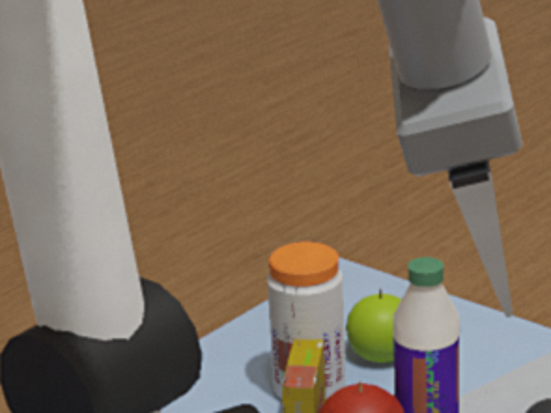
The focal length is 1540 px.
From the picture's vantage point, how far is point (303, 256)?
4.481 feet

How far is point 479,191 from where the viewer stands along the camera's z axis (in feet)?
2.54

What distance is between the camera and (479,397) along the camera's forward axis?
54.84 inches

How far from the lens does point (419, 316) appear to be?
4.195 feet

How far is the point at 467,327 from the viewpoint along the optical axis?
4.964 ft

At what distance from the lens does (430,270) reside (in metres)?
1.27
